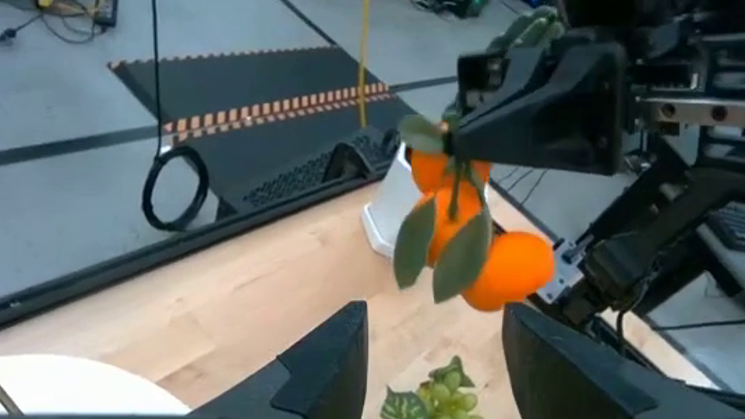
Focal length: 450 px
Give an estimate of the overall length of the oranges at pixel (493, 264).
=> Probably 4 cm.
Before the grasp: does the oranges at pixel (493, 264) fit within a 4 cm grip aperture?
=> yes
